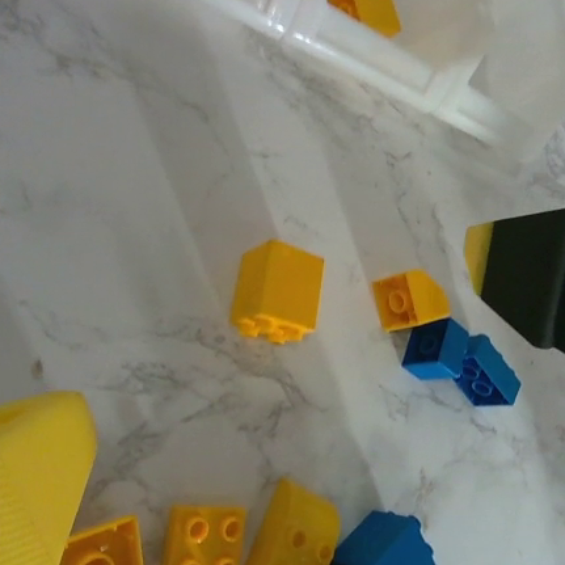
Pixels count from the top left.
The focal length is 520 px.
**Tell me the end-effector-frame translation to the blue brick at x=383, y=551. Use inches.**
0.6 in to the right, 6.6 in down and 3.0 in forward

